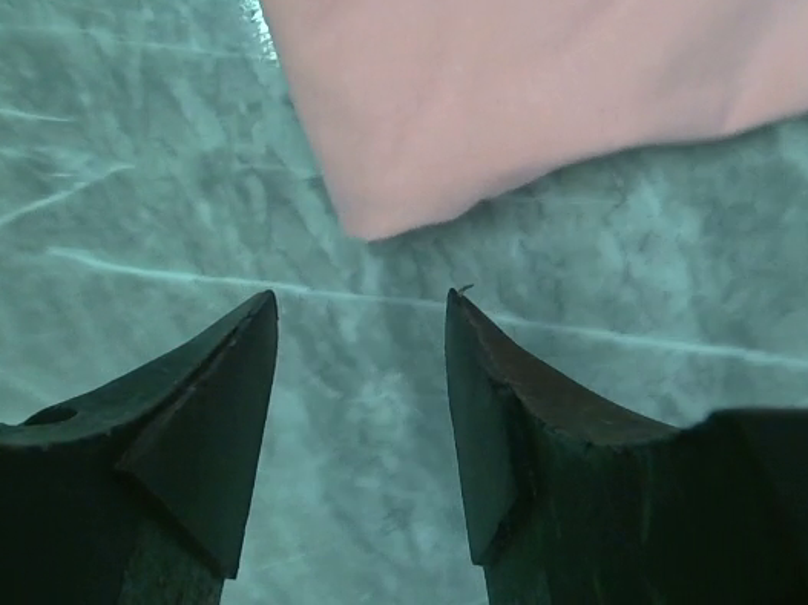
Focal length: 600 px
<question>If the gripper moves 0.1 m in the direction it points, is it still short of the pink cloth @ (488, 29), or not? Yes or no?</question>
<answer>No</answer>
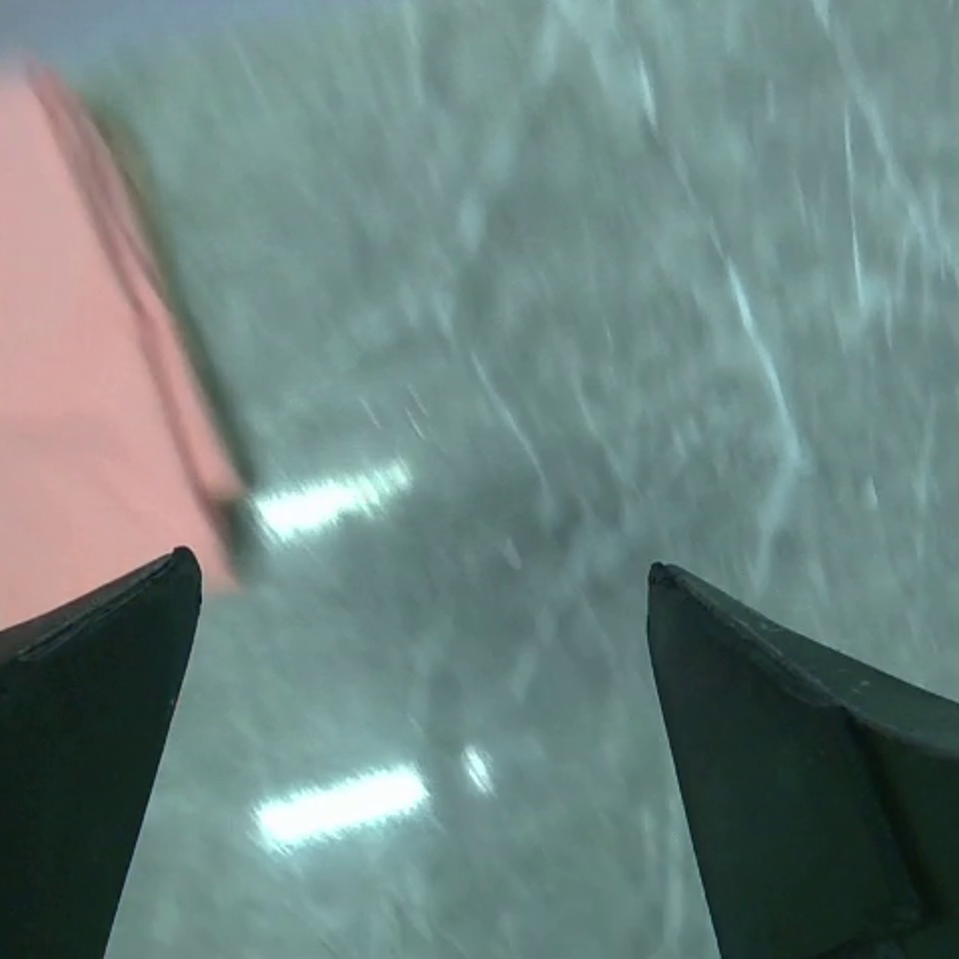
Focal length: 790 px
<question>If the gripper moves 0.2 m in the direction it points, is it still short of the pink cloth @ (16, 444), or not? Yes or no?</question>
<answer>No</answer>
